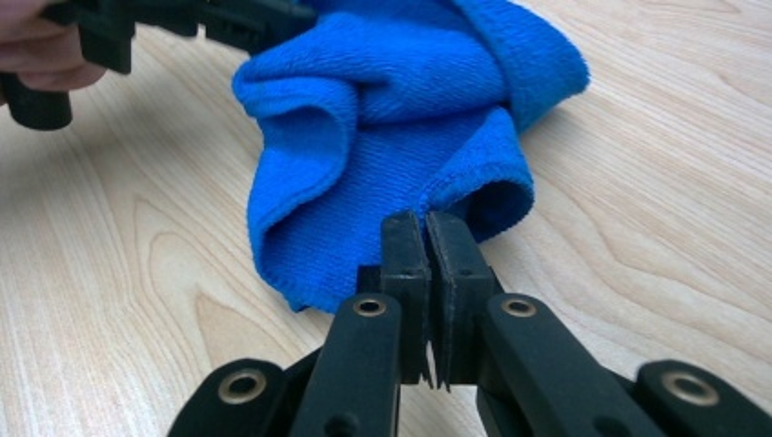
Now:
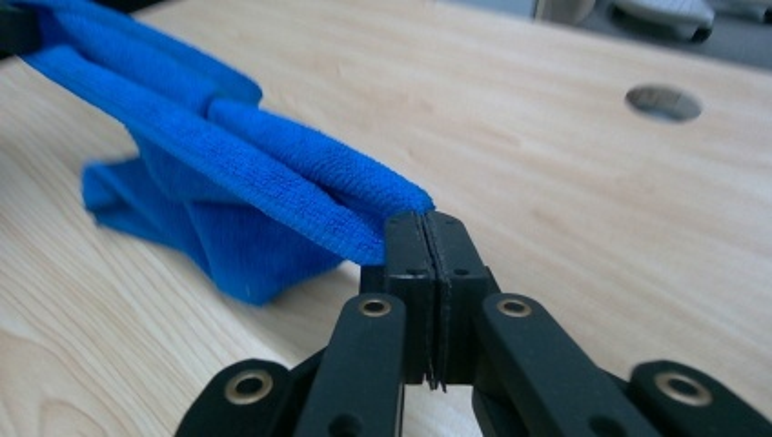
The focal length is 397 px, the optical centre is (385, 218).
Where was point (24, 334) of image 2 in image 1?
[227, 300]
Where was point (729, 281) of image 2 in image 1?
out of view
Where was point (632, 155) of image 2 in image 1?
out of view
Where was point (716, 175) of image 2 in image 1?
out of view
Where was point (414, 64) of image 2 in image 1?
out of view
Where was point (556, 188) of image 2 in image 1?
out of view
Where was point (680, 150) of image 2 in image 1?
out of view
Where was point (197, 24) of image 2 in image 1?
out of view
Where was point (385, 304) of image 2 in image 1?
on the gripper
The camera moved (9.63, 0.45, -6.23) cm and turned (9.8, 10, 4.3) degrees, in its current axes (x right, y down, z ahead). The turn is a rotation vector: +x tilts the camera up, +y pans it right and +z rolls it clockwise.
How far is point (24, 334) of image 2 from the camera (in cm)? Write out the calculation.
Same point in image 1: (227, 300)
Lens distortion: small
With the camera's turn undone = (227, 300) rotated by (-9.8, -10, -4.3) degrees = (138, 403)
Disparity in x = 138 - 24 = 114 px
Pixels from centre = 138 - 385 = -247 px
Depth = (focal length * move right - pixels from centre * move ahead) / disparity = (397 * 9.63 - (-247) * (-6.23)) / 114 = (3823.11 - 1538.81) / 114 = 2284.3 / 114 = 20.0 cm
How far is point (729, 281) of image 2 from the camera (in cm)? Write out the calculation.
Same point in image 1: out of view, so can't triangulate
Depth: about 19.0 cm
